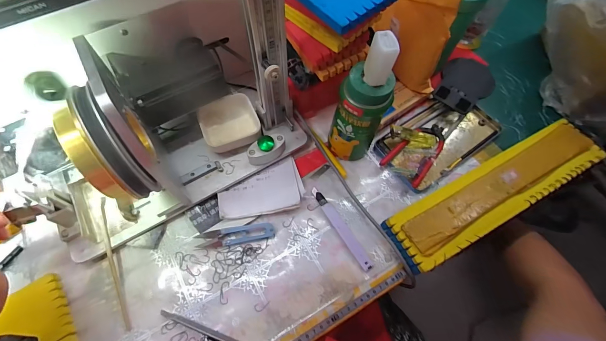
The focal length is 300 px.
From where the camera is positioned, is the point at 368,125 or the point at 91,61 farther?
the point at 368,125

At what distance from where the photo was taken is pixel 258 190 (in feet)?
1.398

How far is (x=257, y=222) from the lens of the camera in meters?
0.411

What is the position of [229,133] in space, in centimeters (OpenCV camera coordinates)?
(-10.9, -5.6, 44.2)

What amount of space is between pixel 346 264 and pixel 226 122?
267mm

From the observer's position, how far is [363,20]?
12.07 inches

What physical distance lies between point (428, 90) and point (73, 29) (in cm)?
47.8

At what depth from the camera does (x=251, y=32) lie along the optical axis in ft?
1.005

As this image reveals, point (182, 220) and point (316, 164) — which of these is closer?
point (182, 220)

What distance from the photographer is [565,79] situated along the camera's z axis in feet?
1.537

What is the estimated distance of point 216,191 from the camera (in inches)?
16.49

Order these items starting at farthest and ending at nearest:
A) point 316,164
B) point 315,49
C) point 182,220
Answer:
point 316,164 > point 182,220 > point 315,49

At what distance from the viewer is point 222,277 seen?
15.06 inches

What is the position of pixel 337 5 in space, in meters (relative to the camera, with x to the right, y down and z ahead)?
(0.035, -0.169, 0.304)

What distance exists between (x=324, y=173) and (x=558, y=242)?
1025 millimetres

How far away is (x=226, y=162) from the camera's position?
434 mm

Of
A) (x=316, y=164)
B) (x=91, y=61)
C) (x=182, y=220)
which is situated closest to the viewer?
(x=91, y=61)

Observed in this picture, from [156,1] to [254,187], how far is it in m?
0.247

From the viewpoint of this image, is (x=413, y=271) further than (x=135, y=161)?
Yes

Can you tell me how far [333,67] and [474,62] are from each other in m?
0.300

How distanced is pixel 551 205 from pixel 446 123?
29.66 inches

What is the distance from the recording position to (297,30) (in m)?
0.374

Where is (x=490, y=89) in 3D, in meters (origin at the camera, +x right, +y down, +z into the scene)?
(0.313, -0.135, 0.497)
